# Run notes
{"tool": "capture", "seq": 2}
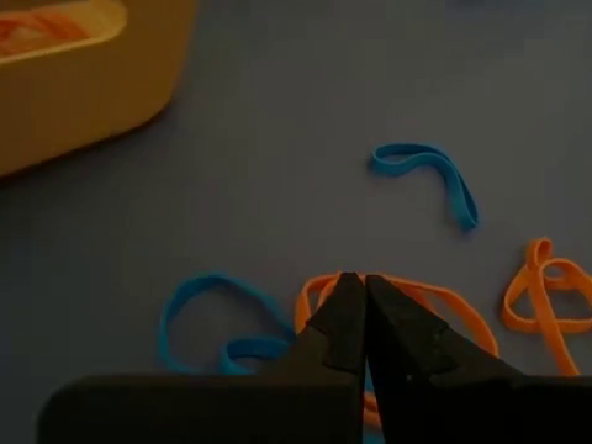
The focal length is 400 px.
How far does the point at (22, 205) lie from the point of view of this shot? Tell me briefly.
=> Close to 14.9 cm.
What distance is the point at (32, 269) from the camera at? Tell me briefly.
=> 13.8 cm, roughly.
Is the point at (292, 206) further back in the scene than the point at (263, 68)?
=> No.
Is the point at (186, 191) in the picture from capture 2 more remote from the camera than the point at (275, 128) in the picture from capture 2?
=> No.
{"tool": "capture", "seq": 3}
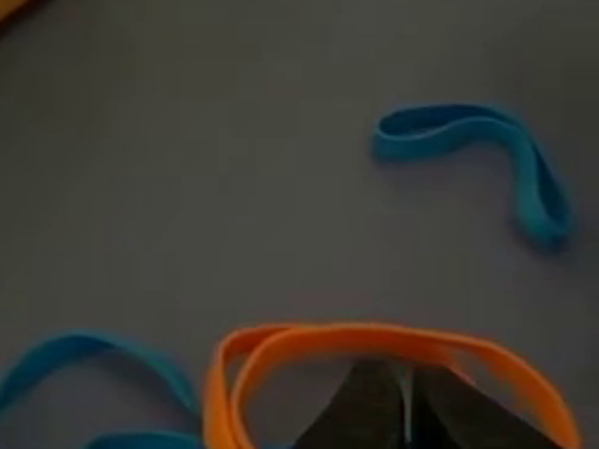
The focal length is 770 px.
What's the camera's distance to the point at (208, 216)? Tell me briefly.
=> 19.2 cm from the camera.
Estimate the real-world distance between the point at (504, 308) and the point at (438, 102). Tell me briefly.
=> Around 6.4 cm, point to point.
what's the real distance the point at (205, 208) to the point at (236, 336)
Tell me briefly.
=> Looks like 4.9 cm.
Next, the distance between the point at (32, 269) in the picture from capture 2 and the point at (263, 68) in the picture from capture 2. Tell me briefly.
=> Best guess: 14.0 cm.
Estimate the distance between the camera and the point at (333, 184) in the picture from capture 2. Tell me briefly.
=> About 17.7 cm.
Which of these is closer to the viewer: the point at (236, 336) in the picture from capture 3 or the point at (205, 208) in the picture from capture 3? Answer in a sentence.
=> That's the point at (236, 336) in the picture from capture 3.
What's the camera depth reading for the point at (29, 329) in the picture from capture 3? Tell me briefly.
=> Somewhere near 17.1 cm.
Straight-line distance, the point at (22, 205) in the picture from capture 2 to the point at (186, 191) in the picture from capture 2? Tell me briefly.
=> Roughly 5.6 cm in a straight line.
